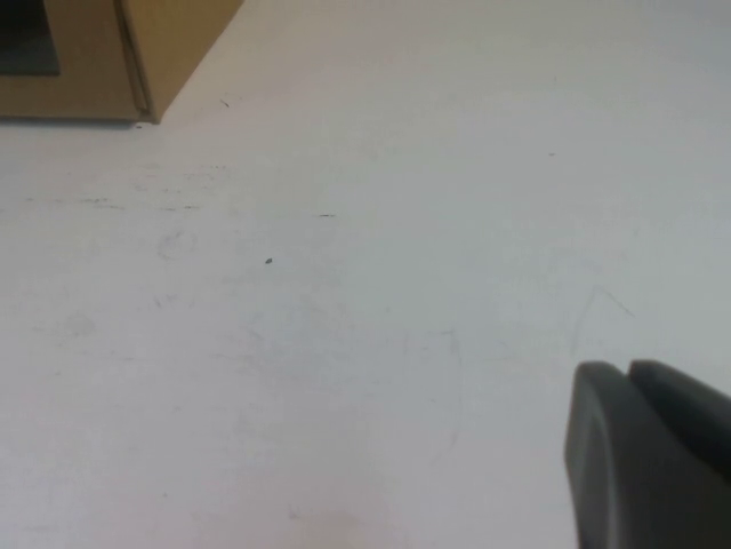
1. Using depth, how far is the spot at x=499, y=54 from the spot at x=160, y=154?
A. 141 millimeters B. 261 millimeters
B.
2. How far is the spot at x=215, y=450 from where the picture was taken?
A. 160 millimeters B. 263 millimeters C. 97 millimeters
B.
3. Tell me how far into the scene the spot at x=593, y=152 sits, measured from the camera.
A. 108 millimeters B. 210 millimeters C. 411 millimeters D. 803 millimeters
C.
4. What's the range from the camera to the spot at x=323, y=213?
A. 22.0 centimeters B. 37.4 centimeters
B.
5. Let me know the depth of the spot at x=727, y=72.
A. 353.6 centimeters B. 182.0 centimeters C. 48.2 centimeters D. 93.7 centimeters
C.
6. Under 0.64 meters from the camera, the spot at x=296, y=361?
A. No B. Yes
B.
